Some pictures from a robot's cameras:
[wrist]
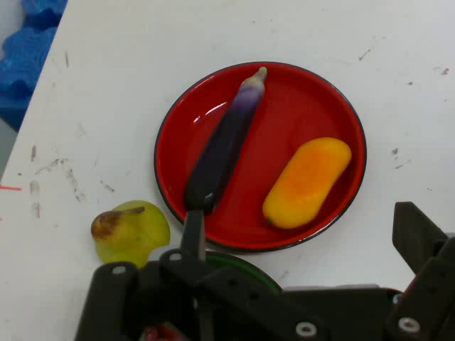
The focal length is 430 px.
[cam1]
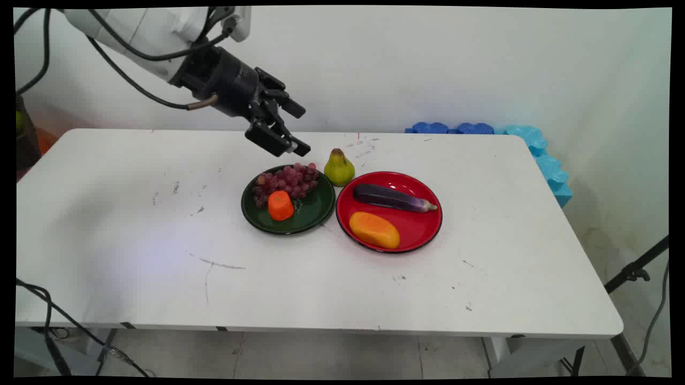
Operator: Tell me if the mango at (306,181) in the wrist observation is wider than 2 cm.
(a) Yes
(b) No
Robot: a
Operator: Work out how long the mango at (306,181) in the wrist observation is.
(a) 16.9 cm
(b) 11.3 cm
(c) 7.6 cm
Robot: b
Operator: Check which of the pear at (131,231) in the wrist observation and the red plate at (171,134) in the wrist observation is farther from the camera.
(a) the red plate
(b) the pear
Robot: a
